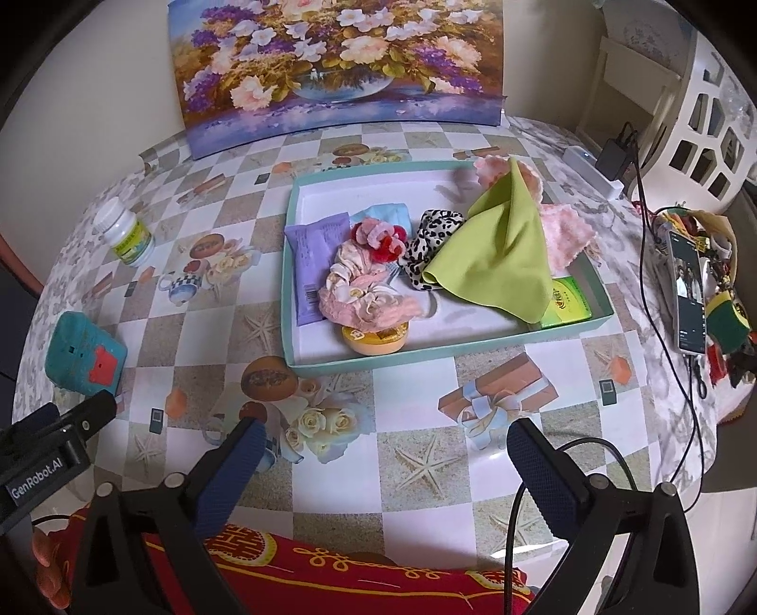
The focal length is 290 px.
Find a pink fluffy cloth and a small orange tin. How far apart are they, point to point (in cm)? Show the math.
Pink fluffy cloth: pixel (563, 232), depth ~ 25.4 cm
Small orange tin: pixel (376, 341), depth ~ 20.1 cm
Difference in the image plane ~ 22.8 cm
Depth difference = 25.4 - 20.1 = 5.3 cm
Total distance = sqrt(difference in the image plane**2 + depth difference**2) = sqrt(22.8**2 + 5.3**2) = 23.4 cm
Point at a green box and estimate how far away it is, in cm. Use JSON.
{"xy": [566, 303], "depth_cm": 22.1}
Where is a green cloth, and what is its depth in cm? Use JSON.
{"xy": [497, 256], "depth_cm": 22.7}
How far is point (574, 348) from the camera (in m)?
0.231
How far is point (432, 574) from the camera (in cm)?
14.0
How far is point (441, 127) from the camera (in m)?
0.397
